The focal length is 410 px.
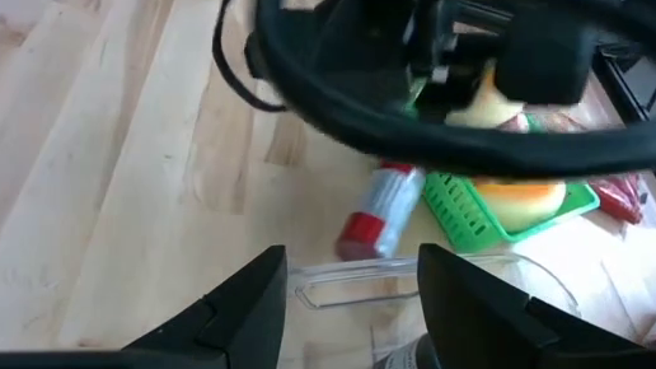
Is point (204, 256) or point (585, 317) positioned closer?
point (204, 256)

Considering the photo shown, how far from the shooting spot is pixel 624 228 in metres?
0.397

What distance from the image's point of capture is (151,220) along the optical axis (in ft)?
0.853

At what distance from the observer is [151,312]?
0.229 m

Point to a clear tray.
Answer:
(350, 283)

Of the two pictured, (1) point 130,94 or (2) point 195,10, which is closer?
(1) point 130,94

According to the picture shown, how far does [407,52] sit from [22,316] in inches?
9.04

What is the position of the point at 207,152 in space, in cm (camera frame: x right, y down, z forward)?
(-8.8, -2.4, 30.3)

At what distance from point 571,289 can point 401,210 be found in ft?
0.610

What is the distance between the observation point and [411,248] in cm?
30.9

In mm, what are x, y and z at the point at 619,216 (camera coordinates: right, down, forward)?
(279, 31, 396)

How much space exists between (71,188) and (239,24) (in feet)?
0.737

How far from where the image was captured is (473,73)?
0.220 meters

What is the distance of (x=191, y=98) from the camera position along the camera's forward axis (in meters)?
0.328

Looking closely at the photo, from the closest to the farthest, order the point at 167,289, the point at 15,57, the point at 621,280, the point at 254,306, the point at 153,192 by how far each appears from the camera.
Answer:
the point at 254,306
the point at 167,289
the point at 153,192
the point at 15,57
the point at 621,280

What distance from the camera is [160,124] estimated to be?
0.305m

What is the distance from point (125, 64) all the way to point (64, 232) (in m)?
0.151

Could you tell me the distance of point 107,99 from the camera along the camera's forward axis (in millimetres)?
302
